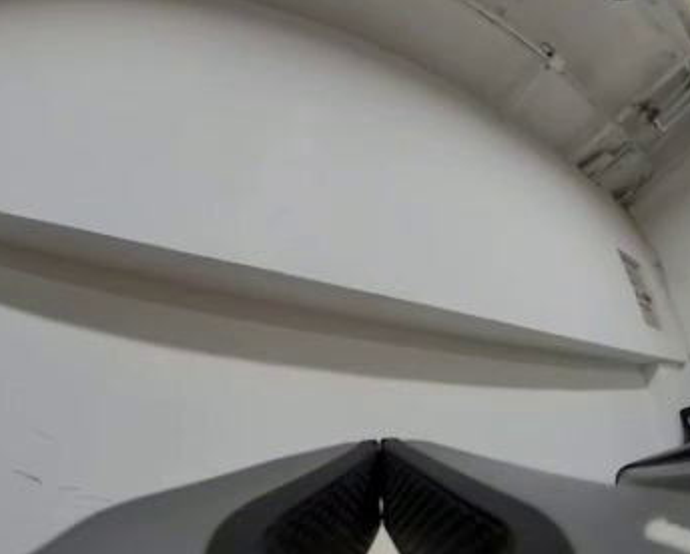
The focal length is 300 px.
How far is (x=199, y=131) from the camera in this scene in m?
0.724

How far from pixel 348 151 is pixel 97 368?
858 millimetres

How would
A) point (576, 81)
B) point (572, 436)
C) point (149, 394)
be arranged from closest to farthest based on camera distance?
1. point (149, 394)
2. point (572, 436)
3. point (576, 81)

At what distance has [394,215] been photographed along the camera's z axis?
820 mm

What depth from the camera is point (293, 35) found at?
48.14 inches

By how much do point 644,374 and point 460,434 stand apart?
1.698 metres

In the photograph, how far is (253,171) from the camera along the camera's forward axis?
2.354ft

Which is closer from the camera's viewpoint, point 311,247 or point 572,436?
point 311,247

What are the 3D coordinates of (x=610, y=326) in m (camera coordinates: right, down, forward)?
(1.182, 0.205, 1.054)

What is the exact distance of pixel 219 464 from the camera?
52.9 centimetres

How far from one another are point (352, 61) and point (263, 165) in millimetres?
932

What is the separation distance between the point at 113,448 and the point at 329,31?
1939 millimetres

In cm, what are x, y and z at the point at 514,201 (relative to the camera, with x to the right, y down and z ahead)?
(71.9, -33.2, 116.8)

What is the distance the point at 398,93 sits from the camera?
4.120 ft

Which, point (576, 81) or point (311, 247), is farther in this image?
point (576, 81)

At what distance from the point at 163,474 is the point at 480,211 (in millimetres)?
1176

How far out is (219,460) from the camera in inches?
20.94

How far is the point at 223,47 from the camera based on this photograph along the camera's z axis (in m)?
0.980

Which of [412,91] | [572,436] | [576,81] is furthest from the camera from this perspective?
[576,81]

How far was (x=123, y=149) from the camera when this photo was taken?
61.6cm

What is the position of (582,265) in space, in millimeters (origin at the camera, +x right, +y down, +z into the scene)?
(1108, -67, 1180)

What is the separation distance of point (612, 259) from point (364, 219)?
1672mm

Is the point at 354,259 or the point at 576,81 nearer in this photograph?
the point at 354,259
